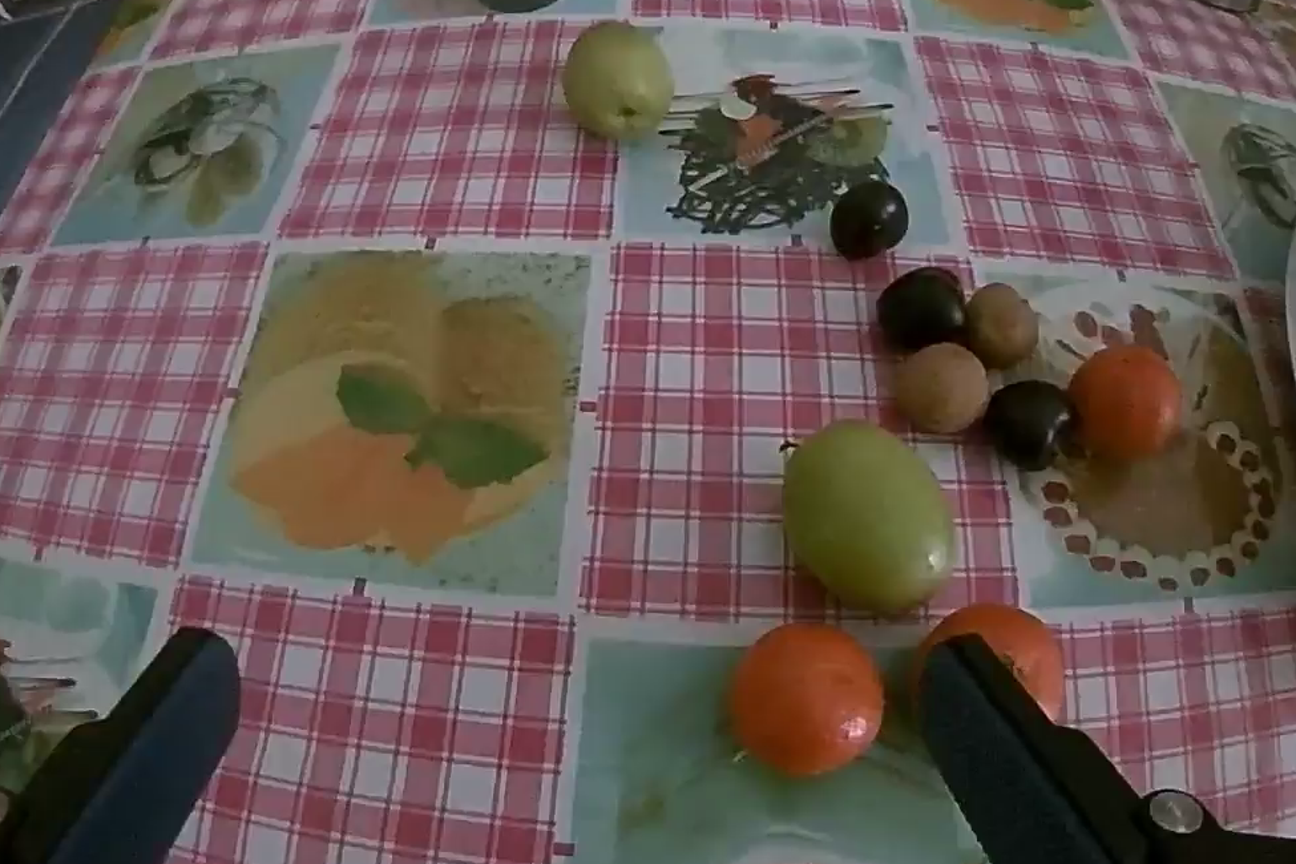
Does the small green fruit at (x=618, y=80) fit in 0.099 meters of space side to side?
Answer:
yes
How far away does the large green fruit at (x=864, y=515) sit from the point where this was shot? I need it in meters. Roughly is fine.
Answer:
0.18
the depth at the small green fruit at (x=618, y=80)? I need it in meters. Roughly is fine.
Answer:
0.27
